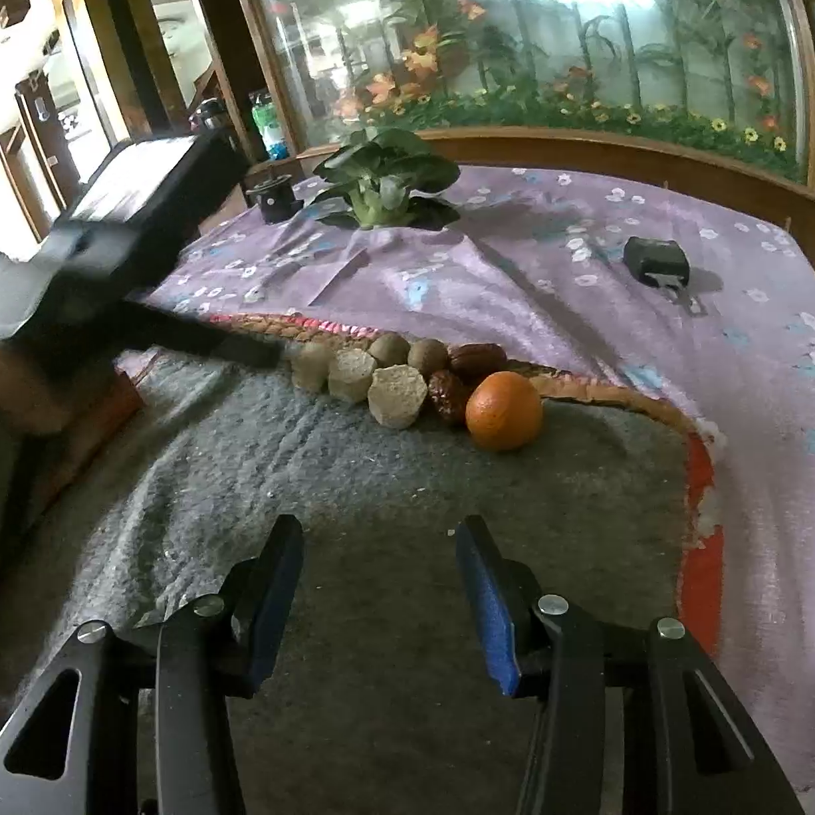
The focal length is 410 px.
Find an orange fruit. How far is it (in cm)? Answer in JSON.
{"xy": [504, 410], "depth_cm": 16.4}
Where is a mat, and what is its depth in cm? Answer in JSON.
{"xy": [370, 470], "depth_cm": 19.3}
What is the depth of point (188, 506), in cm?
20.1
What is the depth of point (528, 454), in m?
0.176
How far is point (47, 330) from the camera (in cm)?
9.3
